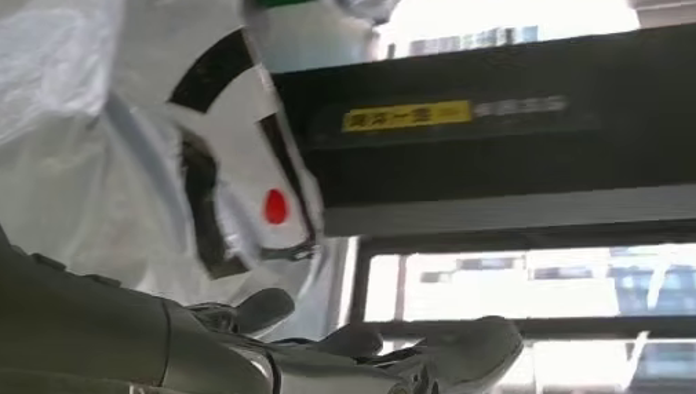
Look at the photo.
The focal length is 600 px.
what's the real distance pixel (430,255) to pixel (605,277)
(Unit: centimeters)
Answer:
98.6 cm
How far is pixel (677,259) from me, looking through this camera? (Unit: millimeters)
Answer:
3019 mm
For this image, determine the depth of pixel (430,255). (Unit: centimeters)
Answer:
358.1 cm
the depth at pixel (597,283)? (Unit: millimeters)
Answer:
3113 mm
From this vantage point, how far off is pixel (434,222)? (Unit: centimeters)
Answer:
39.6 cm
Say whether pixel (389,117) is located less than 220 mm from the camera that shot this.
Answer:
No
